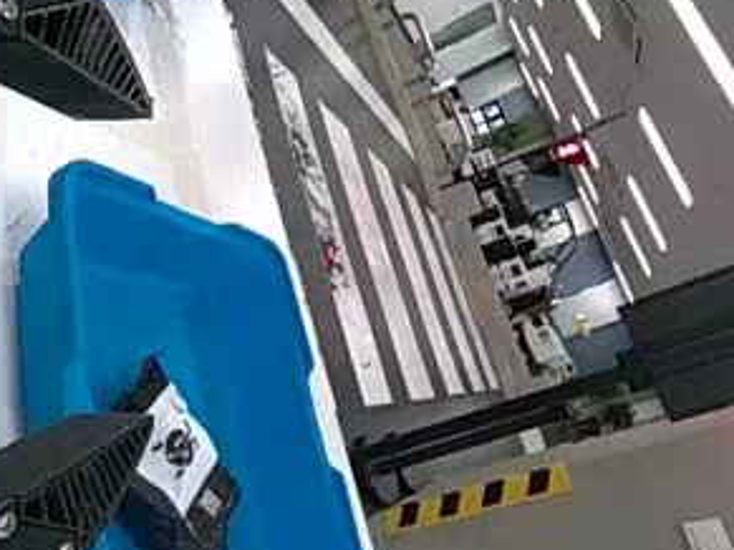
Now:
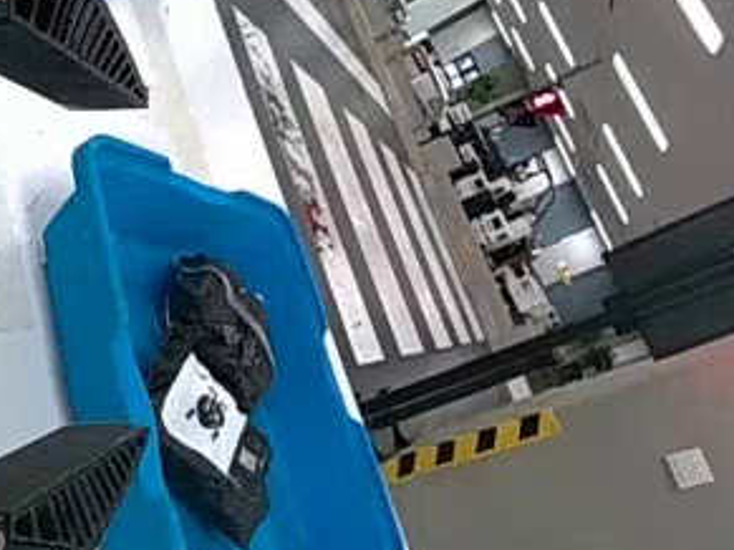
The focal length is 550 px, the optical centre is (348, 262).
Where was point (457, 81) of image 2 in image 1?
[483, 128]
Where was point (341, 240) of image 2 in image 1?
[356, 279]
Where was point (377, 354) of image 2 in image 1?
[384, 397]
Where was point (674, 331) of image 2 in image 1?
[692, 392]
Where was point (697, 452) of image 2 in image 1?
[716, 523]
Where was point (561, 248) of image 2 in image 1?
[581, 299]
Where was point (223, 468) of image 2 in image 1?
[181, 509]
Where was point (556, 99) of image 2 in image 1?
[580, 150]
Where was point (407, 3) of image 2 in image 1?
[436, 51]
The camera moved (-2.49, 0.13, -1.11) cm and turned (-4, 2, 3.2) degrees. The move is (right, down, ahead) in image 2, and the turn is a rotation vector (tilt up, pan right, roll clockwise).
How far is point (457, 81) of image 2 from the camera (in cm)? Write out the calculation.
Match in image 1: (483, 128)
Lens distortion: small
With the camera's turn undone = (483, 128) rotated by (4, -2, -3.2) degrees = (456, 81)
Shift in x = 456 − 457 = -1 px, too small to triangulate
Depth ≈ 721.3 cm
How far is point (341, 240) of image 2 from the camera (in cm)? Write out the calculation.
Match in image 1: (356, 279)
Lens distortion: small
With the camera's turn undone = (356, 279) rotated by (4, -2, -3.2) degrees = (337, 241)
Shift in x = 337 − 341 = -4 px, too small to triangulate
Depth ≈ 327.7 cm
